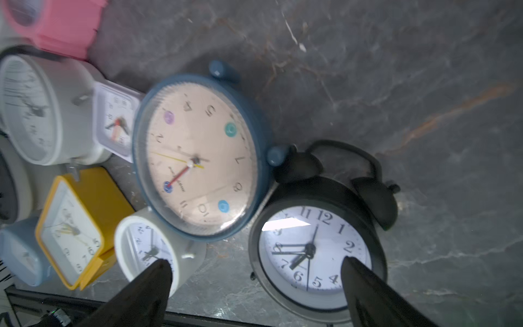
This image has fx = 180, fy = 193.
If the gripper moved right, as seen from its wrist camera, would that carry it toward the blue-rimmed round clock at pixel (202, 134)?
No.
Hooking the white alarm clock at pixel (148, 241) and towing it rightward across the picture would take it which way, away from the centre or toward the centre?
Toward the centre.
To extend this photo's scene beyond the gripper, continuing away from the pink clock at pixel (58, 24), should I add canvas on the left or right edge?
Right.
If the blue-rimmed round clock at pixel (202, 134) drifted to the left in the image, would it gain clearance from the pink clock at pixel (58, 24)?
No.
